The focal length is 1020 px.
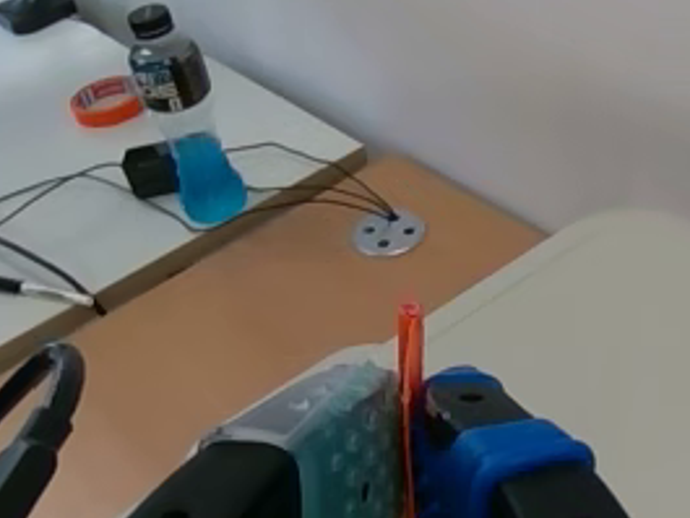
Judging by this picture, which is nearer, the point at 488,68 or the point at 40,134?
the point at 488,68

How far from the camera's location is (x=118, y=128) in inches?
52.23

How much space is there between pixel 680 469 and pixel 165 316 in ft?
2.127

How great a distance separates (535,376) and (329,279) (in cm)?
48.5

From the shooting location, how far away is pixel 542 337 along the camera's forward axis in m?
0.583

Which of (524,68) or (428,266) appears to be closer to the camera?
(524,68)

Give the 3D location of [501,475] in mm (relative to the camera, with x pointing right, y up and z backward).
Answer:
(15, -21, -98)

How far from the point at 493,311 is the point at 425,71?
0.496 metres

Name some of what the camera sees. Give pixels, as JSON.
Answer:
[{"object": "thin orange handle", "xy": [410, 350]}]

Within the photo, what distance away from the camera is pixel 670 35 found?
753mm

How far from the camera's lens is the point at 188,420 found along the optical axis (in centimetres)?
91.5

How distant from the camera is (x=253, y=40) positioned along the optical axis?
1347mm

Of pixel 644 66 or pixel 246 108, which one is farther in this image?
pixel 246 108

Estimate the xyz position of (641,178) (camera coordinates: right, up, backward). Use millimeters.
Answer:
(253, 70, -858)

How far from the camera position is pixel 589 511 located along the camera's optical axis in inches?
3.56

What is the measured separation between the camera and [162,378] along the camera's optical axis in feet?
3.173

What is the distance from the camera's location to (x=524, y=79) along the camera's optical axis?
0.928 m

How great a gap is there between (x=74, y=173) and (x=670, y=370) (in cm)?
88.6
